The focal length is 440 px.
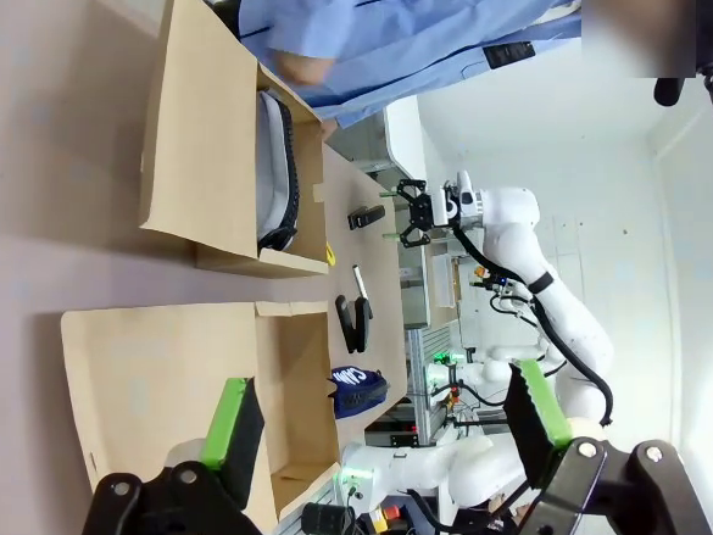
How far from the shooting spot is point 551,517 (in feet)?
0.230

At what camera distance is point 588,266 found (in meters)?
3.304

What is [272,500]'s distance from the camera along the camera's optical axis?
1.356 ft

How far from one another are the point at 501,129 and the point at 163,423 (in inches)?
135.39

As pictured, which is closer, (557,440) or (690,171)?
(557,440)

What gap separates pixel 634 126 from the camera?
3054 mm

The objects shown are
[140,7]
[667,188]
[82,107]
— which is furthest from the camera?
[667,188]

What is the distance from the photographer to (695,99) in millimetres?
2470

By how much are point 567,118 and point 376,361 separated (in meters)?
2.961

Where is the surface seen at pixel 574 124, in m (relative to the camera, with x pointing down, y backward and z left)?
(-1.147, -3.132, -1.750)

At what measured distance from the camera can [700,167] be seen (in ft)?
8.483

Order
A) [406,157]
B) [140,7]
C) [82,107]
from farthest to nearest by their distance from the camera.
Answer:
[406,157]
[140,7]
[82,107]

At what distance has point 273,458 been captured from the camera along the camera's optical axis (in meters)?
0.574

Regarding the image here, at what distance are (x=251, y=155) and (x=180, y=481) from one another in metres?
0.409

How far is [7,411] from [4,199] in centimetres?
16.1

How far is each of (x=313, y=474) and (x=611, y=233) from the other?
3530 mm

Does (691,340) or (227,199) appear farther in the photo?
(691,340)

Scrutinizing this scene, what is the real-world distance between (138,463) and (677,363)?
395.5 centimetres

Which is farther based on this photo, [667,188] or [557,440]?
[667,188]

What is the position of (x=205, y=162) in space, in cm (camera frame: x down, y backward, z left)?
(-9.0, -35.9, 13.0)

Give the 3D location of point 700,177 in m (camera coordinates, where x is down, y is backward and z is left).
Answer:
(-0.690, -2.602, -2.623)

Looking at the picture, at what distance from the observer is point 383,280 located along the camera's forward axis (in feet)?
3.667

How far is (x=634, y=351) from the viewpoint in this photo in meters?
3.104
